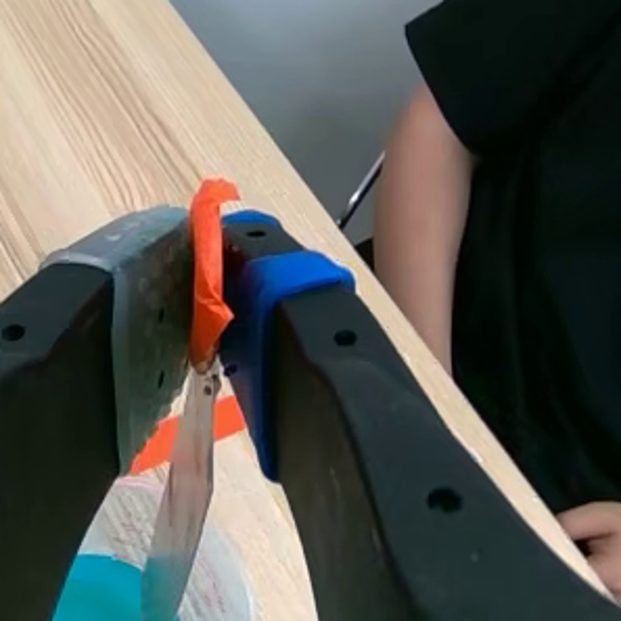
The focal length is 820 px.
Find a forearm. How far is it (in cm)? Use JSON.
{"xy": [429, 166], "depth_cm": 71.5}
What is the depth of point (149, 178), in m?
0.532
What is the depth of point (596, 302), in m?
0.632
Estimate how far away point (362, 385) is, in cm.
8.0
